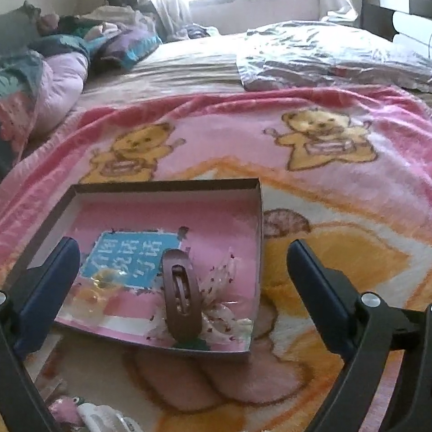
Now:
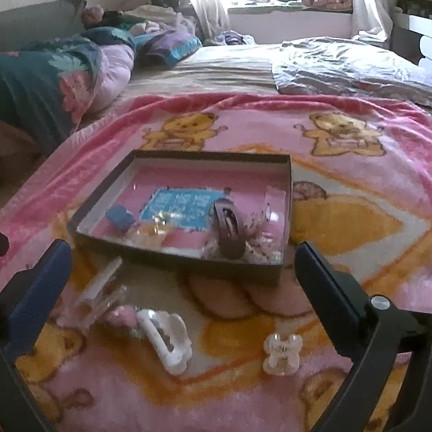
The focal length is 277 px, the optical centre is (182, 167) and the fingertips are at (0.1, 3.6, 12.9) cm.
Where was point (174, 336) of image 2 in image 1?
out of view
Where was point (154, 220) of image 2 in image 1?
[94, 282]
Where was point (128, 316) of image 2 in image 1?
[67, 411]
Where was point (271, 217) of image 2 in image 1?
[238, 271]
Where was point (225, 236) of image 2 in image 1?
[175, 310]
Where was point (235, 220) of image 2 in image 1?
[188, 283]
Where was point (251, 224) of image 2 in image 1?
[210, 287]
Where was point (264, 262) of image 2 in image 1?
[226, 347]
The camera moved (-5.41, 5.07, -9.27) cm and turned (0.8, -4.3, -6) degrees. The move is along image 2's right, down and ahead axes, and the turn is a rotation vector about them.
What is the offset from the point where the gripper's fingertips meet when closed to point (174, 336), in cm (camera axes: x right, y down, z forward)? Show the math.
In image 1: out of view, so can't triangulate
Estimated depth ≈ 23.2 cm
Right of the camera ≈ -0.8 cm
Down from the camera ≈ 16.4 cm
From the fingertips = (right, down, depth) − fingertips = (-0.8, 16.4, 23.2) − (0.1, 3.6, 12.9) = (-0.9, 12.8, 10.3) cm
Would closing now pinch that exact spot? no
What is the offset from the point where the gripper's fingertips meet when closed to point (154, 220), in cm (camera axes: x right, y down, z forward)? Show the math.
In image 1: (94, 282)
Lens distortion: too large to triangulate
Estimated depth ≈ 38.8 cm
Right of the camera ≈ -4.0 cm
Down from the camera ≈ 7.6 cm
From the fingertips = (right, down, depth) − fingertips = (-4.0, 7.6, 38.8) − (0.1, 3.6, 12.9) = (-4.1, 4.0, 25.9) cm
Would closing now pinch that exact spot? no
